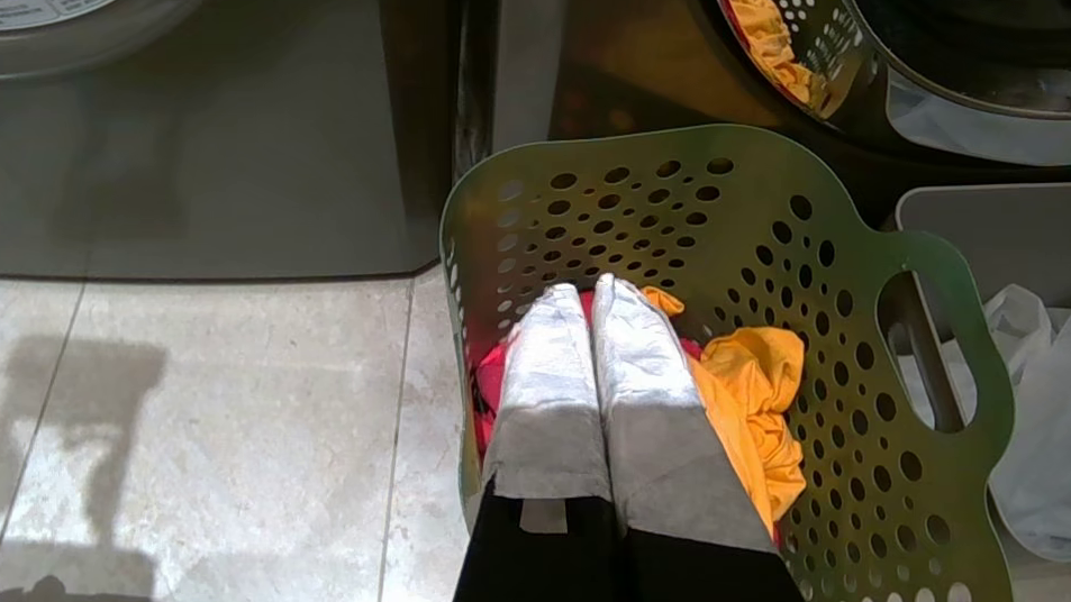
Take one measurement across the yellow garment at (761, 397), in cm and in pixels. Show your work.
Physical size ~ 13.7 cm
Opposite edges: (737, 331), (798, 493)
Size in pixels = sqrt((798 - 737)**2 + (493 - 331)**2) = 173 px
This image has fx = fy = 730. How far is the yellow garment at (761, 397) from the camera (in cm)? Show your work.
Depth = focal length * physical size / size in pixels = 730 * 13.7 / 173 = 57.8 cm
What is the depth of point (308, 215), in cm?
66.2
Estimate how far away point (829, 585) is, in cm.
54.5
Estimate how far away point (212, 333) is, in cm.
74.2
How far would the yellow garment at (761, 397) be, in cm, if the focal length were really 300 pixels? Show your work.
Depth = focal length * physical size / size in pixels = 300 * 13.7 / 173 = 23.8 cm
